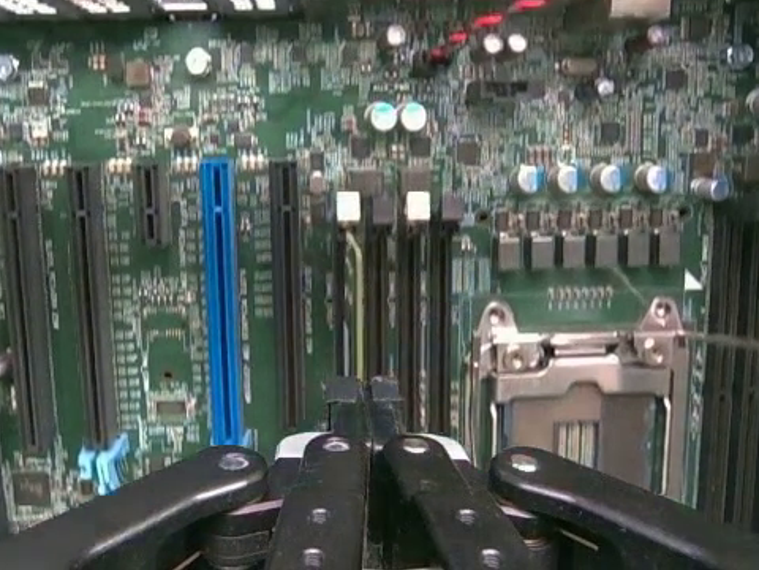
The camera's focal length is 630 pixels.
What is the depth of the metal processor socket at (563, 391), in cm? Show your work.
True size: about 7.5 cm
Edges: (471, 386), (687, 399)
Size in pixels = sqrt((687 - 471)^2 + (399 - 386)^2) = 216 px
Distance = focal length * true size / size in pixels = 630 * 7.5 / 216 = 21.9 cm
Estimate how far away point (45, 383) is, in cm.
19.7
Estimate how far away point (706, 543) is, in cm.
7.8
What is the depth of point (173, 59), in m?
0.190
